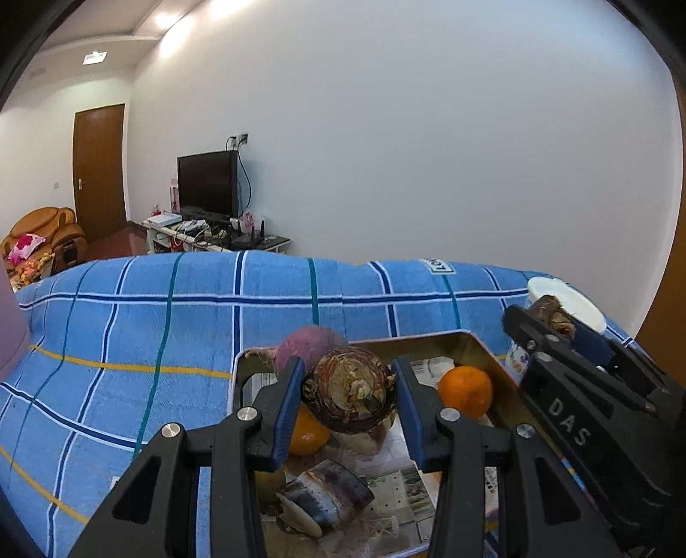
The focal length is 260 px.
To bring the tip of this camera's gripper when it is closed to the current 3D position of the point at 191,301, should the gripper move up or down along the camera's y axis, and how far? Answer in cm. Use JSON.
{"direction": "up", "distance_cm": 3.0}

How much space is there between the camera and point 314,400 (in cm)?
10.4

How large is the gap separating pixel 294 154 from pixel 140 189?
2.771 metres

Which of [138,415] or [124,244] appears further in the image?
[124,244]

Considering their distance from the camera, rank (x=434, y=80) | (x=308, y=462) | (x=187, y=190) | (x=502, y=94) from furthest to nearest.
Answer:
(x=187, y=190) → (x=434, y=80) → (x=502, y=94) → (x=308, y=462)

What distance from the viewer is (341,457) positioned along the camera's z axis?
15.5 cm

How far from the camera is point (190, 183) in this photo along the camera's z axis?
1634mm

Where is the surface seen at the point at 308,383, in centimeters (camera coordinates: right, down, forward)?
(-1.6, 3.7, 10.8)

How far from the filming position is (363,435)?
14.2cm

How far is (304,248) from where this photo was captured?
4.953ft

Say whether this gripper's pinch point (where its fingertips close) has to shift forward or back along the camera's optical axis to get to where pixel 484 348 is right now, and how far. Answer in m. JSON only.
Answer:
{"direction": "forward", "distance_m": 0.068}

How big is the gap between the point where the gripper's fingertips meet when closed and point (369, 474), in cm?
8.5

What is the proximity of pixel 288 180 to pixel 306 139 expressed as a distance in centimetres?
26.0

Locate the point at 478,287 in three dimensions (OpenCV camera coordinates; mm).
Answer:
(163, -11, 294)

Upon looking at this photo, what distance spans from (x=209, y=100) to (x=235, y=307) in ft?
7.008

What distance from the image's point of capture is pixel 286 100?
116.9 cm

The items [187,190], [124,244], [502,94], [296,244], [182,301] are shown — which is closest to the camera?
[182,301]

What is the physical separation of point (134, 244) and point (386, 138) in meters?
3.218

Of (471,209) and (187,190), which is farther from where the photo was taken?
(187,190)

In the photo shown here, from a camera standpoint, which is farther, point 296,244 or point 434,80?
point 296,244

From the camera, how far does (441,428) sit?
0.072 m

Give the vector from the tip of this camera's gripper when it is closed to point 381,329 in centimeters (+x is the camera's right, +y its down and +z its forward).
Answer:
(3.5, -0.2, 12.7)

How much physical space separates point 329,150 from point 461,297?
1.192 m

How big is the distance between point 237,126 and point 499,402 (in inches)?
75.84

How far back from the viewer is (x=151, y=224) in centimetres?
172.2

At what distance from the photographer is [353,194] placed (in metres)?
1.231

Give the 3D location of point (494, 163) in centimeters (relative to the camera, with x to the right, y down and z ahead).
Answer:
(60.5, -53.9, 84.6)
